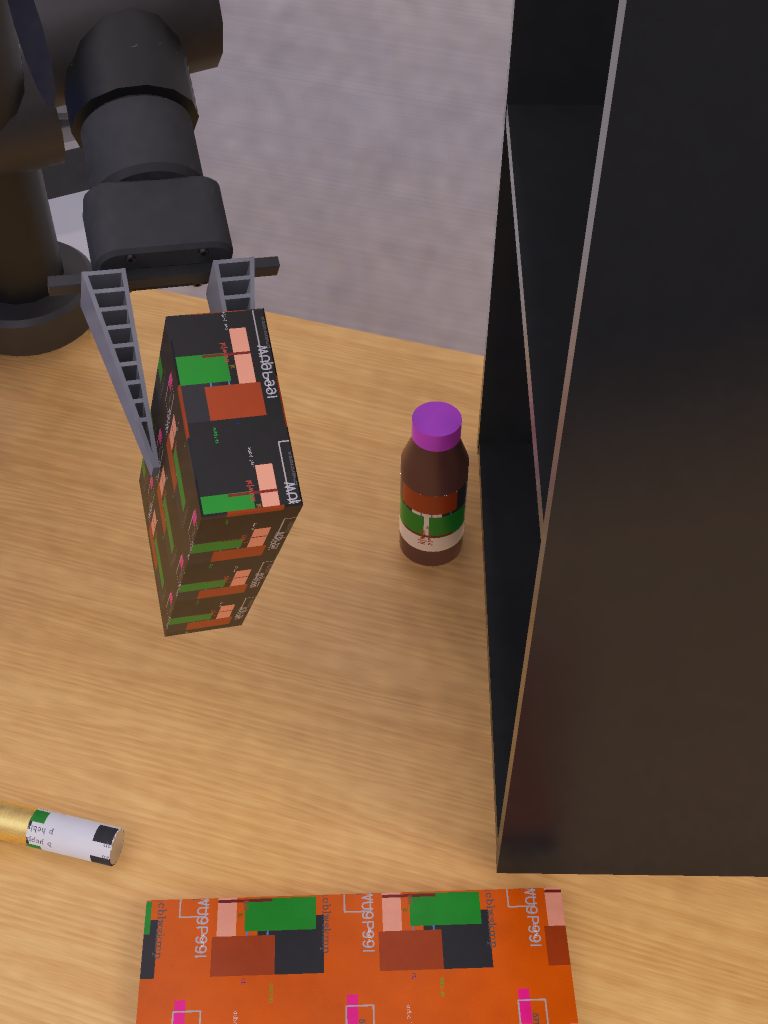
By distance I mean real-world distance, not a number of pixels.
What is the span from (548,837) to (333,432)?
14.24 inches

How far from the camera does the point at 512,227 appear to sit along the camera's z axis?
0.791m

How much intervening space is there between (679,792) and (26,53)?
1.646 feet

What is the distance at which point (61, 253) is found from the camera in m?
1.028

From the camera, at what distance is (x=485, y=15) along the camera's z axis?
3.780ft

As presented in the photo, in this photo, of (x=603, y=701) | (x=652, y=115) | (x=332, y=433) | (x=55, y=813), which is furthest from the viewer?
(x=332, y=433)

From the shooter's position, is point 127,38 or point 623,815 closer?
point 127,38

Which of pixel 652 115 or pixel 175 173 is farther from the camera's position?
pixel 175 173

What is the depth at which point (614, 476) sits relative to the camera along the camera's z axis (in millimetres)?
488

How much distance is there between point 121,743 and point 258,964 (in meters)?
0.167

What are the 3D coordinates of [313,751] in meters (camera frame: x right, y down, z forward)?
(-0.041, 0.140, 0.779)

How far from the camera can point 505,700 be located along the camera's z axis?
78.9 centimetres

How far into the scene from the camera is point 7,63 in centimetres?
82.9

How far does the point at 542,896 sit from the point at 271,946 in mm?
144

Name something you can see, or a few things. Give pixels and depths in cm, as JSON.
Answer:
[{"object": "box", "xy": [217, 469], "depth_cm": 50.3}]

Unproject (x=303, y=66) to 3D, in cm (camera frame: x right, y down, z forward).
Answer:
(-7.5, -41.6, 124.3)

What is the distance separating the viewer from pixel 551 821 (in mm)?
684

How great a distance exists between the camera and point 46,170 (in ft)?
8.165
